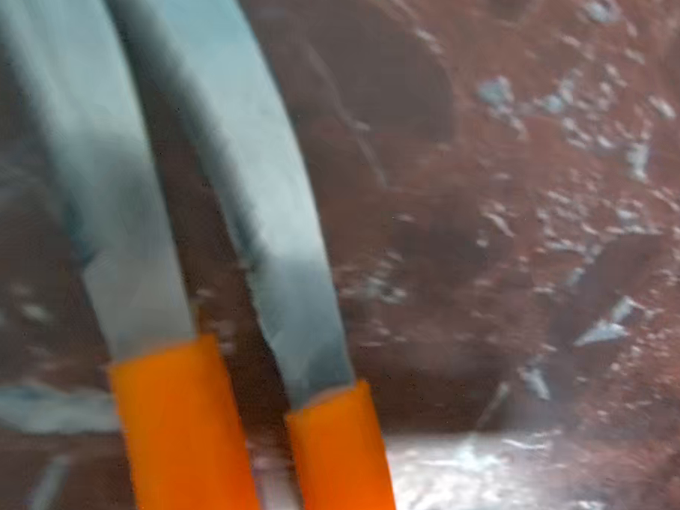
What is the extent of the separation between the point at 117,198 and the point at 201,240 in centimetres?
1.3

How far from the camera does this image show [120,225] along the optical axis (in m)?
0.084

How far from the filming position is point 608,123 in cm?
10.0

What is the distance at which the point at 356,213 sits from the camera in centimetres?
9.3

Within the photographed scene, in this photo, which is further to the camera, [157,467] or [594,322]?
[594,322]

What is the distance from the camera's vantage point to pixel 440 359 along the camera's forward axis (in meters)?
0.100

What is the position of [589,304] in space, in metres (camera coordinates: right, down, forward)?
(0.056, 0.010, 0.106)

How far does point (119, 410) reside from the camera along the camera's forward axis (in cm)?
8.4

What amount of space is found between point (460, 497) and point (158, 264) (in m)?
0.077

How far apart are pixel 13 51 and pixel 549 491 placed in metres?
0.126

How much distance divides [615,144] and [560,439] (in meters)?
0.064

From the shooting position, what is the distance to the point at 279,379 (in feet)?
0.309

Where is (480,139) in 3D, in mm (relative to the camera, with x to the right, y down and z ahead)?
(27, -20, 95)

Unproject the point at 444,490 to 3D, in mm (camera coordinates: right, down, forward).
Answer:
(23, 49, 105)

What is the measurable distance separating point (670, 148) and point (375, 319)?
75 millimetres

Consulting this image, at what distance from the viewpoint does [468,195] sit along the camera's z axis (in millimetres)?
96

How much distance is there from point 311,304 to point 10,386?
47mm

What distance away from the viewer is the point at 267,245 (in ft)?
0.290

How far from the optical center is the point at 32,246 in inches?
3.31

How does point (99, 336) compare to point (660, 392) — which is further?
point (660, 392)
